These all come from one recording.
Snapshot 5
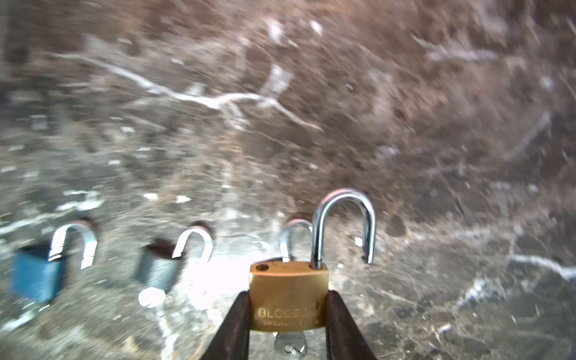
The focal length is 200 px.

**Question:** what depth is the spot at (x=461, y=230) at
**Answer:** 15.6 centimeters

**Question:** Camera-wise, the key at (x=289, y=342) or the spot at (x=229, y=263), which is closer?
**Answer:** the key at (x=289, y=342)

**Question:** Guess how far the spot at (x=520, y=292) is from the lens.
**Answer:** 15.7 centimeters

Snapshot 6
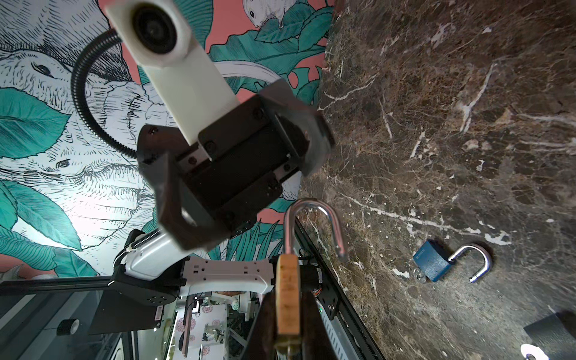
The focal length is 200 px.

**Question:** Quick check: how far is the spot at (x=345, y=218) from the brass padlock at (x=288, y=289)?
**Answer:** 41.5 centimeters

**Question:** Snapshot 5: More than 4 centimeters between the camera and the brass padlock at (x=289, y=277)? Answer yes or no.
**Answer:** yes

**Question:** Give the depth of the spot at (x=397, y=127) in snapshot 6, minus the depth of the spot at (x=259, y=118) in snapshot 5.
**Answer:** 18.4 centimeters

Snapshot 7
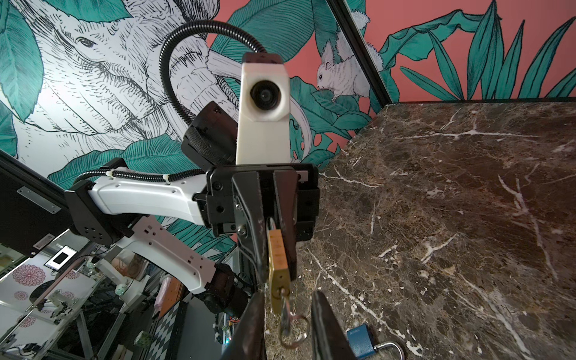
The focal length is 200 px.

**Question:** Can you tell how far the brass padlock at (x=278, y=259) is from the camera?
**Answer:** 10.3 centimeters

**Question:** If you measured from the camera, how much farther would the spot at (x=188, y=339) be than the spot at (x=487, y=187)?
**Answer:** 27.5 centimeters

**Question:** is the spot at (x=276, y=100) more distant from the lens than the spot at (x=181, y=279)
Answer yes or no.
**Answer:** no

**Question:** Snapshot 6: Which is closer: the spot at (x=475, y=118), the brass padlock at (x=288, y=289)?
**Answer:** the brass padlock at (x=288, y=289)

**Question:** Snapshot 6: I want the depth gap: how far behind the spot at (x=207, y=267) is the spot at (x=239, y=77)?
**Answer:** 19.5 centimeters

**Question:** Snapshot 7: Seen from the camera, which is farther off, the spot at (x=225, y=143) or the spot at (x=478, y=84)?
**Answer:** the spot at (x=478, y=84)

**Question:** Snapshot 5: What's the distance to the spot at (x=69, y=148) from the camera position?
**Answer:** 17.1 centimeters

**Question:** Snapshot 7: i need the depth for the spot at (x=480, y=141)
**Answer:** 40.7 centimeters

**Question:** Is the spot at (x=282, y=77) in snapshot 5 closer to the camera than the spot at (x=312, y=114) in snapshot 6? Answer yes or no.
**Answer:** no

